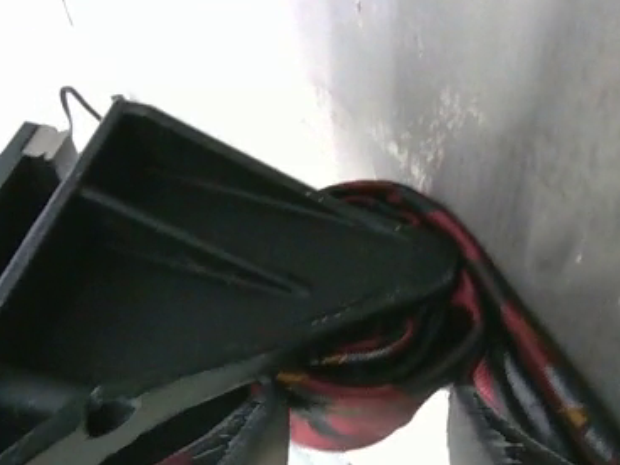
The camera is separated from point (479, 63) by 12.0cm.
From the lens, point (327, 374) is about 13.9cm away.
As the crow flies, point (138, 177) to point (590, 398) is 10.5cm.
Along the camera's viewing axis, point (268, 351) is 12.7cm out.
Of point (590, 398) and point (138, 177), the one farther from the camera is point (138, 177).
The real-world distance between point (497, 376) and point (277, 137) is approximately 13.8cm.
